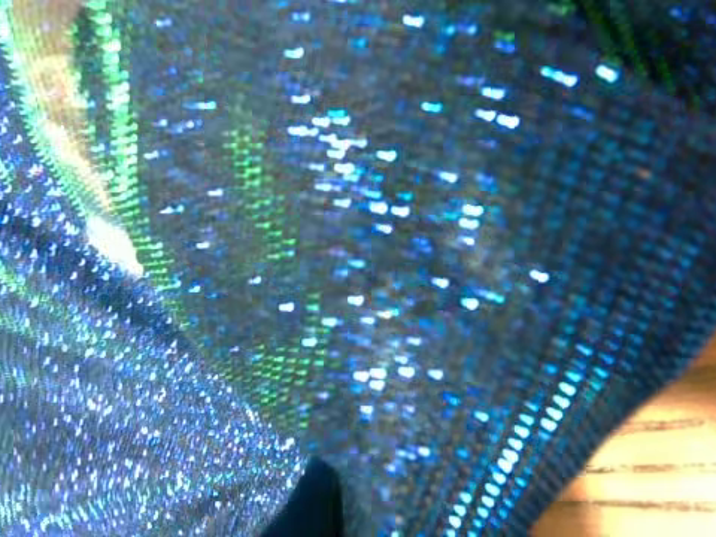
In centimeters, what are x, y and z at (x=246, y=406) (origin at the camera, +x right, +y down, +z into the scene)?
(-2.4, 3.0, 10.8)

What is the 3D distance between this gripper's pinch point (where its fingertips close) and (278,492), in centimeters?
3.1

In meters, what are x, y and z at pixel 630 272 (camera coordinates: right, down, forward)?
(0.041, 0.001, 0.070)

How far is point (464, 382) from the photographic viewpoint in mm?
81

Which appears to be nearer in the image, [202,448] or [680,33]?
[680,33]

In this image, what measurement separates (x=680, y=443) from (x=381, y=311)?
6.1cm

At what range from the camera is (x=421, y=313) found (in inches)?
3.26

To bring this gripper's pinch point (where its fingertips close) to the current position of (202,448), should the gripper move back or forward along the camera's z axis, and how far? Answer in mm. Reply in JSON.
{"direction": "forward", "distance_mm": 23}

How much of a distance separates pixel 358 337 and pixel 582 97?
0.054 m

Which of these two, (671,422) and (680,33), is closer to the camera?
(680,33)

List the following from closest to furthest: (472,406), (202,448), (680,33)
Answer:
(680,33)
(472,406)
(202,448)

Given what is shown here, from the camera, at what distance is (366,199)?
8.3cm

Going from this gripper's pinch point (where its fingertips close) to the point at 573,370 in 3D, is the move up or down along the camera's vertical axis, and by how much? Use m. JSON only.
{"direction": "up", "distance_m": 0.018}

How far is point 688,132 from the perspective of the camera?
6.3 cm

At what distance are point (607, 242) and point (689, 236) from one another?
0.037 feet

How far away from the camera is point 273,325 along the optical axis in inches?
3.89

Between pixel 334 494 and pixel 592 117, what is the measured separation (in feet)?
0.204

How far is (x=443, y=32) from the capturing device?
2.75 inches

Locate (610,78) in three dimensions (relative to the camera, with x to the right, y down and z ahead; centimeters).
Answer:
(3.5, -2.6, 6.3)

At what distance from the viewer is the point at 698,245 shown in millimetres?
66

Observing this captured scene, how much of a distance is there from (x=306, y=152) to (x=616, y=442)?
0.081 m

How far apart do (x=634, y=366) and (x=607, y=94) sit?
0.138 feet

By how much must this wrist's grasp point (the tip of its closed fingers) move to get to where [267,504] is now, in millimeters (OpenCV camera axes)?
(-26, 19, 15)

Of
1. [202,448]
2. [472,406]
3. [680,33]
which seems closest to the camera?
[680,33]

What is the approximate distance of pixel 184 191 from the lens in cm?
9.9

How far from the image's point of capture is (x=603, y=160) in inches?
2.62
